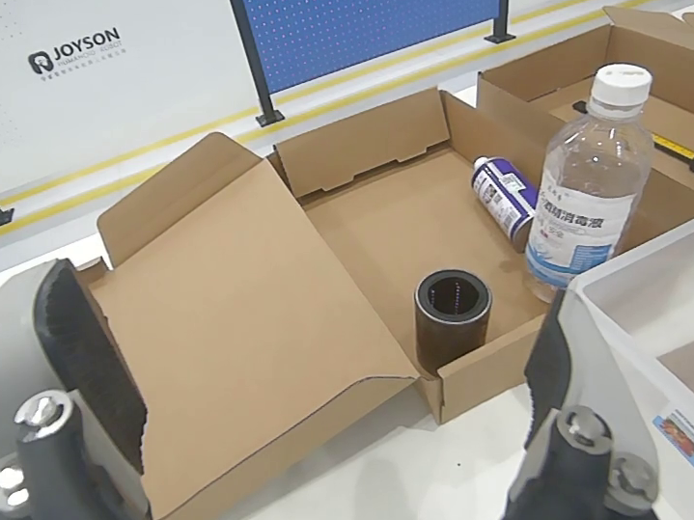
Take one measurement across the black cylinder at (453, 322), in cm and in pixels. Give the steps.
Physical size ~ 4.7 cm
Edge pixels: (414, 322), (487, 322)
Size in the image = 487 - 414 = 73 px
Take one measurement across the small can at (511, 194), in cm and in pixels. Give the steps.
Physical size ~ 4.4 cm
Edge pixels: (488, 213), (528, 182)
Size in the image = sqrt((528 - 488)**2 + (213 - 182)**2) = 51 px
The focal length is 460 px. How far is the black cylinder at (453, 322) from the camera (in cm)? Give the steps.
Depth = focal length * physical size / size in the image = 460 * 4.7 / 73 = 29.6 cm
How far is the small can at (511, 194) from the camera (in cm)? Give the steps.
Depth = focal length * physical size / size in the image = 460 * 4.4 / 51 = 39.7 cm
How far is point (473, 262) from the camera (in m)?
0.42
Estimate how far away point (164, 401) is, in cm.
35.4
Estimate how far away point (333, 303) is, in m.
0.34
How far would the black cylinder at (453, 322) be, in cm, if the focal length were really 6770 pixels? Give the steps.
Depth = focal length * physical size / size in the image = 6770 * 4.7 / 73 = 435.9 cm
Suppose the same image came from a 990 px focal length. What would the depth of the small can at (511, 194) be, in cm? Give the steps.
Depth = focal length * physical size / size in the image = 990 * 4.4 / 51 = 85.4 cm
